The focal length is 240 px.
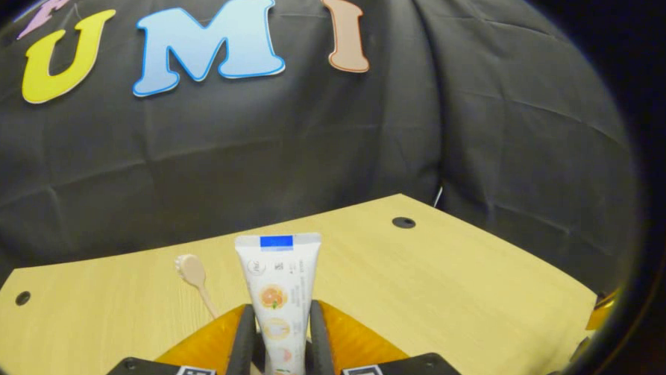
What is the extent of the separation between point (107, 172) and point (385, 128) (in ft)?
2.851

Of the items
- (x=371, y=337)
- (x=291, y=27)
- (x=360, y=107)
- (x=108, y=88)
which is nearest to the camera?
(x=371, y=337)

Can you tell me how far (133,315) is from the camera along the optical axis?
0.201 metres

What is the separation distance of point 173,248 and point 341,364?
472 millimetres

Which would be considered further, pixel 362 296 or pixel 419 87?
pixel 419 87

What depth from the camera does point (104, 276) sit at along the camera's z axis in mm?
259

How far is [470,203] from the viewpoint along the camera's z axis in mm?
823

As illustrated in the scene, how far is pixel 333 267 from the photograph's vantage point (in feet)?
1.238

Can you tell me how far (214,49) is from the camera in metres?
0.487

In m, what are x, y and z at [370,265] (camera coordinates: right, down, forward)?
(0.068, 0.147, 0.386)

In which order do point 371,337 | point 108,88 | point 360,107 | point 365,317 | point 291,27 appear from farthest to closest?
point 360,107 > point 291,27 > point 108,88 > point 365,317 > point 371,337

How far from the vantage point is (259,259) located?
0.335ft

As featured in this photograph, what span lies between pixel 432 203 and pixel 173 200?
0.975 m

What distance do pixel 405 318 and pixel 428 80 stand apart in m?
0.932

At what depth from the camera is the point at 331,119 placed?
70.8cm

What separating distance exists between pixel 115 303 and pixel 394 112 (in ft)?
3.093

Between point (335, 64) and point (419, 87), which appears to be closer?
point (335, 64)

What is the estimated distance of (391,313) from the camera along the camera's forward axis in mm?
275

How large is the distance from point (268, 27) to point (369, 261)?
73.7cm

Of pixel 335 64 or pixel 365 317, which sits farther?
pixel 335 64

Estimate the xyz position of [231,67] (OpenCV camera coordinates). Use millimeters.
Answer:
(-248, -374, 523)

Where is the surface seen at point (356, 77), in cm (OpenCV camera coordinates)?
(9.4, -41.1, 71.9)

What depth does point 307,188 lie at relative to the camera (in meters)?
0.715
